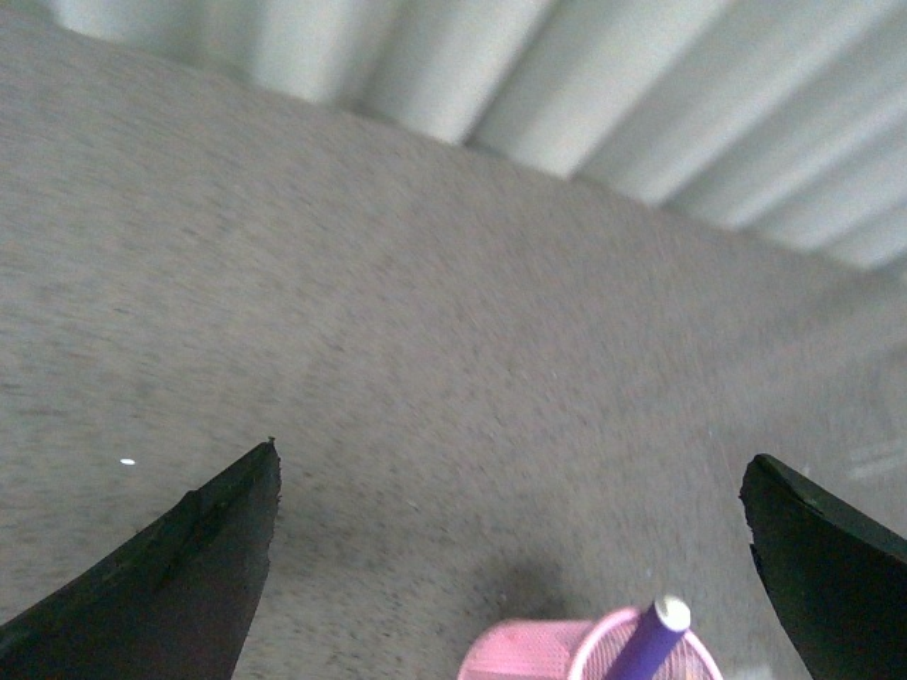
Q1. How far would my fingertips travel in a straight line to get to the pink cup at <517, 650>?
A1. 0.212 metres in a straight line.

